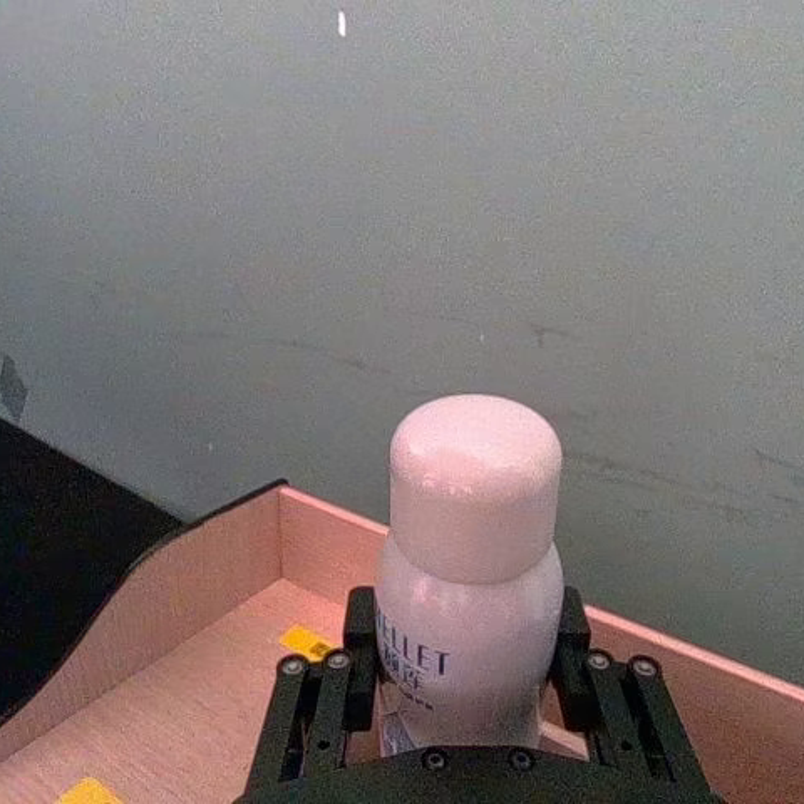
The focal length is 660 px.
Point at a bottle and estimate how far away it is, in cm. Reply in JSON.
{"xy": [468, 593], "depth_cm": 12.6}
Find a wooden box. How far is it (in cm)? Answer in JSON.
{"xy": [153, 711], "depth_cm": 26.4}
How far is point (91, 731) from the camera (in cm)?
25.3
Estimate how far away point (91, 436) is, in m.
0.629
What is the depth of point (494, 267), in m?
0.327
